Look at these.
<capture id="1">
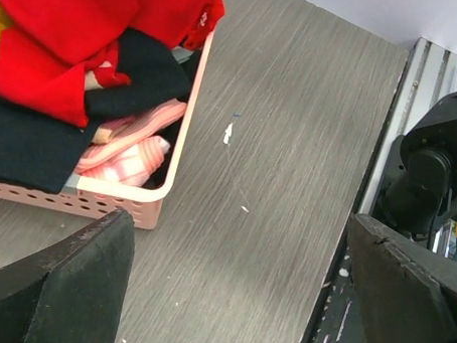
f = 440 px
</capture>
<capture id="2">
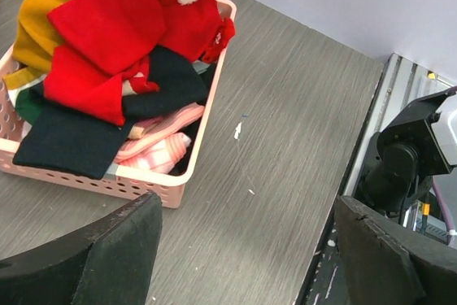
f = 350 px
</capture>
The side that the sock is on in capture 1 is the left.
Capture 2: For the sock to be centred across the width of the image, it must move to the right.
